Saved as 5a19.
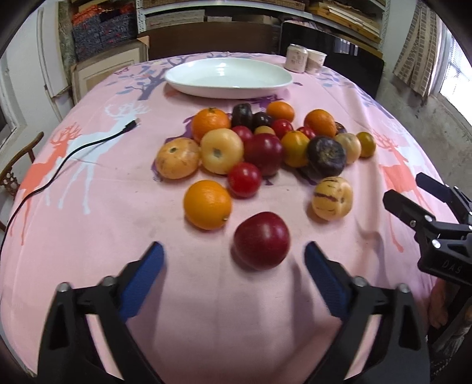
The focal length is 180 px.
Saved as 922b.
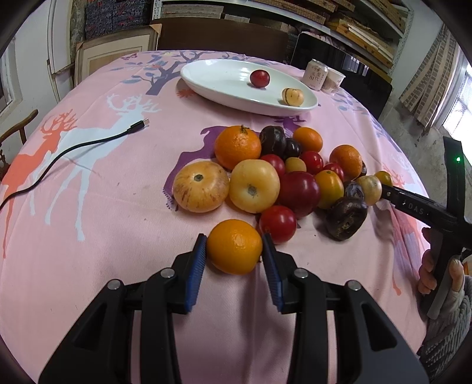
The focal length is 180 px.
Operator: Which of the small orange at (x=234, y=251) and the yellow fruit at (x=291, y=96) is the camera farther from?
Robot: the yellow fruit
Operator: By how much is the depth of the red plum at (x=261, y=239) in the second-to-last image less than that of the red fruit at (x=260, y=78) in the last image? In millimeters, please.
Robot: 187 mm
